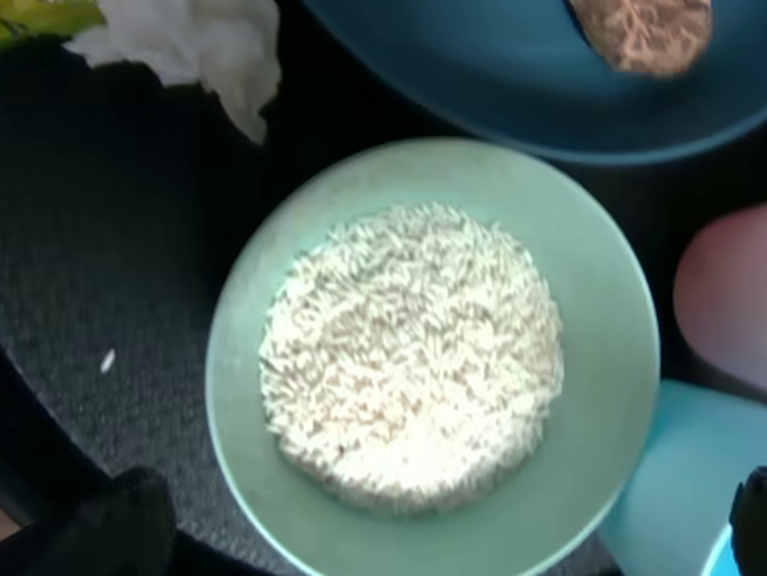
How far would the fingers have to move in a straight line to touch the round tray near x=75, y=294? Answer: That's about 14.0 cm.
